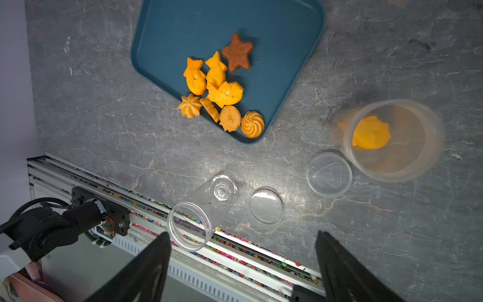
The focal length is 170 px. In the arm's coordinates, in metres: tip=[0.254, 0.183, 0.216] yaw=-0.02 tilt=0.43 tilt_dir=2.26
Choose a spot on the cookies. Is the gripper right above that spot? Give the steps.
Cookies: at (221, 86)
Going straight down, the gripper lands at: (278, 161)
Error right in the picture ≈ -0.091 m
Error up in the picture ≈ 0.115 m
Picture right, in the arm's axes = (cos(yaw), sin(yaw)) = (cos(-0.02), sin(-0.02)) = (1.000, -0.020)
Picture up, in the arm's axes = (-sin(yaw), cos(yaw)) = (0.020, 1.000)
Move = error right × picture right + error up × picture up = -0.091 × (1.000, -0.020) + 0.115 × (0.020, 1.000) = (-0.089, 0.117) m
Goal = tip + move = (0.254, 0.183) + (-0.089, 0.117) = (0.165, 0.300) m
Distance to move = √((-0.089)² + 0.117²) = 0.147 m
Lined up (within 0.02 m)? 0.147 ≥ 0.02, so no
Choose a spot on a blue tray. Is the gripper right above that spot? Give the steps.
Blue tray: at (183, 24)
Going straight down, the gripper lands at: (278, 161)
Error right in the picture ≈ -0.175 m
Error up in the picture ≈ 0.224 m
Picture right, in the arm's axes = (cos(yaw), sin(yaw)) = (cos(-0.02), sin(-0.02)) = (1.000, -0.020)
Picture up, in the arm's axes = (-sin(yaw), cos(yaw)) = (0.020, 1.000)
Move = error right × picture right + error up × picture up = -0.175 × (1.000, -0.020) + 0.224 × (0.020, 1.000) = (-0.171, 0.228) m
Goal = tip + move = (0.254, 0.183) + (-0.171, 0.228) = (0.083, 0.411) m
Distance to move = √((-0.171)² + 0.228²) = 0.285 m
Lined up (within 0.02 m)? 0.285 ≥ 0.02, so no
